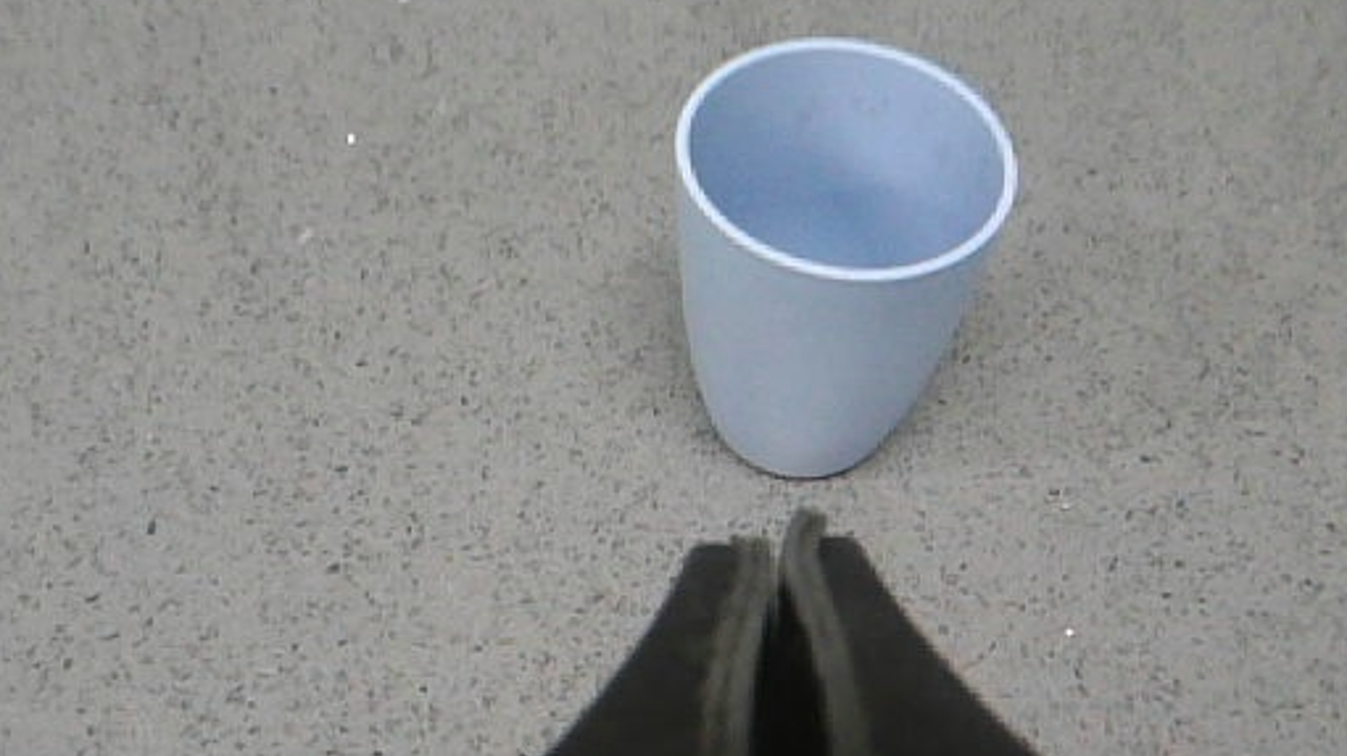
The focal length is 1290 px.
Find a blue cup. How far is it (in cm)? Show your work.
Pixel: (850, 175)
Edges: (841, 41), (859, 462)
Size in the image = √((859 − 841)² + (462 − 41)²) = 421 px
Actual size ≈ 11.4 cm
Distance from the camera = focal length × actual size ÷ size in the image = 1290 × 11.4 ÷ 421 = 34.9 cm
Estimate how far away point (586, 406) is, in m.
0.371
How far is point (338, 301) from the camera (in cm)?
38.6
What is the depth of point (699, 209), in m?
0.282
